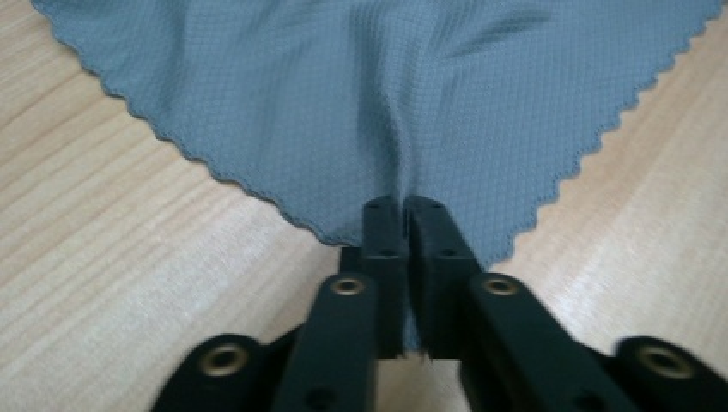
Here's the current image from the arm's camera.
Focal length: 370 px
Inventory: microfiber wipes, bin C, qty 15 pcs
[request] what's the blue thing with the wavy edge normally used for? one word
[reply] Cleaning
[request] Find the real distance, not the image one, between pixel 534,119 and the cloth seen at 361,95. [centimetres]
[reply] 5.6 cm
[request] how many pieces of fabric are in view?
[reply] Just one
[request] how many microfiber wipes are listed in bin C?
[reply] The inventory lists 15 pcs in bin C.
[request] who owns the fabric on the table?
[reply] Can't tell who owns it from a photo.
